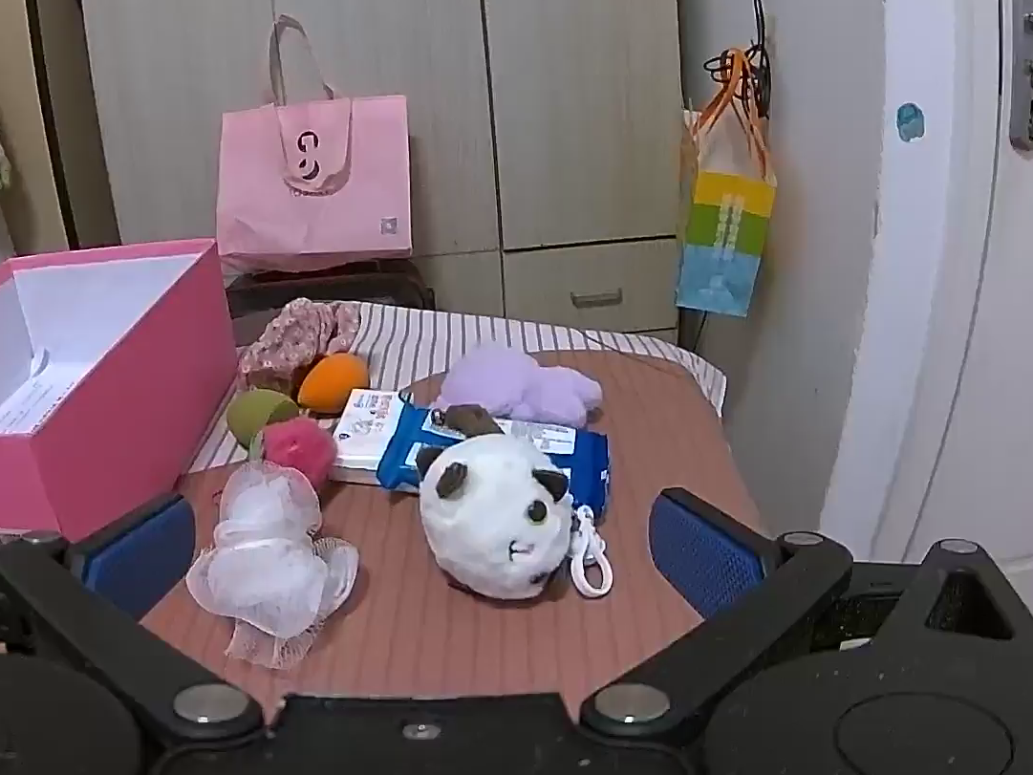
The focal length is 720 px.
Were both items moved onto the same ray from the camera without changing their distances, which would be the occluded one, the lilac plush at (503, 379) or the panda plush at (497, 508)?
The lilac plush

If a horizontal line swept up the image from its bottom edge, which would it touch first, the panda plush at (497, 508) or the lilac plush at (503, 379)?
The panda plush

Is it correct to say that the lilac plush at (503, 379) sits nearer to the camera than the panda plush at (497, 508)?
No

